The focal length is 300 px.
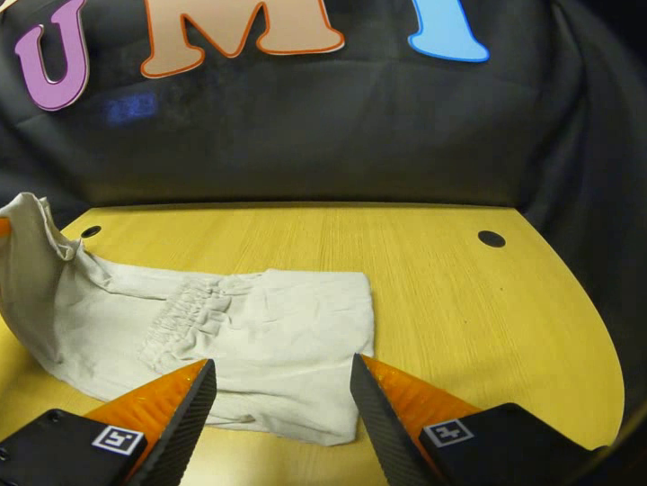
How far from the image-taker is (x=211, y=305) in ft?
1.00

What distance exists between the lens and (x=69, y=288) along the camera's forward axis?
32.2cm

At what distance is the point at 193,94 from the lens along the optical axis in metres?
0.43

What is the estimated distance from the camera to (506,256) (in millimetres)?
439

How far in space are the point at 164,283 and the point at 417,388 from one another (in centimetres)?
37.8

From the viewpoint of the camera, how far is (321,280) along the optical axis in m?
0.35

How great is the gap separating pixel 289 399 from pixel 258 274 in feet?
0.65

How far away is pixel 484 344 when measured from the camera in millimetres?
293

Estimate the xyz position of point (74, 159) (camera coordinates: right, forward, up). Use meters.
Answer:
(-0.618, 0.494, 0.248)

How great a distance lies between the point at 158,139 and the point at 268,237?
0.34m

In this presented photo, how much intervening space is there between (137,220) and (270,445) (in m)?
0.61

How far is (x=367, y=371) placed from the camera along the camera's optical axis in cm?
13.2

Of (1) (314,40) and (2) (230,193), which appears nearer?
(1) (314,40)

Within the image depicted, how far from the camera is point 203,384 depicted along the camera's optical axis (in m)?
0.11

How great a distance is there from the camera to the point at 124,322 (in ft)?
1.03

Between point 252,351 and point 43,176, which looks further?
point 43,176

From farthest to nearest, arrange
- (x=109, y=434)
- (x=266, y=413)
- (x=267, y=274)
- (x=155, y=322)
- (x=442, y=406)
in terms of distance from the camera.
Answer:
1. (x=267, y=274)
2. (x=155, y=322)
3. (x=266, y=413)
4. (x=442, y=406)
5. (x=109, y=434)

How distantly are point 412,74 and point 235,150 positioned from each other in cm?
38.2

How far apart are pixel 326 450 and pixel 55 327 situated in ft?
1.34

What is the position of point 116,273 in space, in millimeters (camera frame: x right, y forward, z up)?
(-341, 386, -58)

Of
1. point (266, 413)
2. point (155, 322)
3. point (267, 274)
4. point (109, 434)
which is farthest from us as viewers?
point (267, 274)

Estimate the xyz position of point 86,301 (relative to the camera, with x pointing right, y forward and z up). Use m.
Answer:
(-0.369, 0.332, -0.108)
